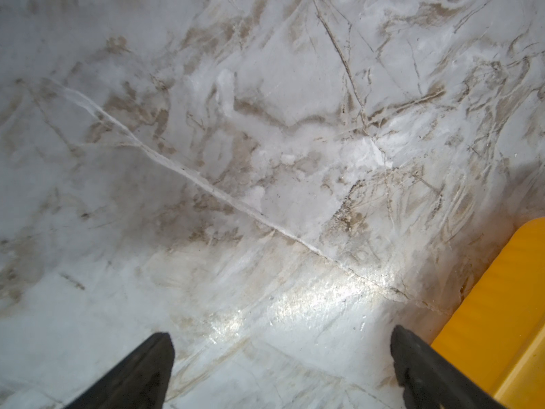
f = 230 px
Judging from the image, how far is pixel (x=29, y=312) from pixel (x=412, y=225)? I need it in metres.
0.288
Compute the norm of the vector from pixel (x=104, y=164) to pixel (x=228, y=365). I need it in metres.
0.161
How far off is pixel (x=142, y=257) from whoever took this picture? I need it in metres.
0.162
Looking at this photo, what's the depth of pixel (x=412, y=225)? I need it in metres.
0.197
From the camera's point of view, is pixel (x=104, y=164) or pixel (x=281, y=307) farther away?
pixel (x=281, y=307)
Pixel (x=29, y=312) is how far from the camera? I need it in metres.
0.153
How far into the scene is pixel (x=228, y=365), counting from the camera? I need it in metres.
0.175
